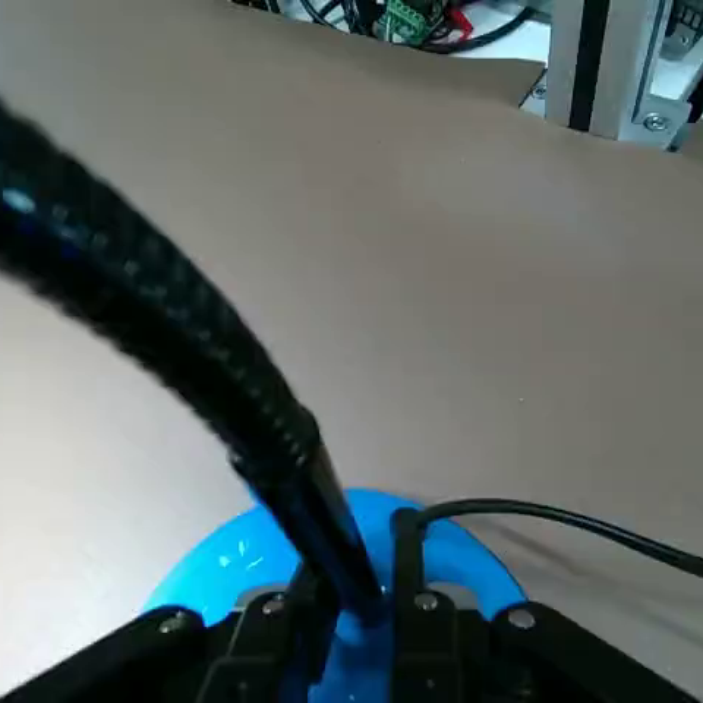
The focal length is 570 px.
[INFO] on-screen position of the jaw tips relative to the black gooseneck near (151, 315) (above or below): Below
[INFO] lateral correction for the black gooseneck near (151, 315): Left
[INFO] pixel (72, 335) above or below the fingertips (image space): Above
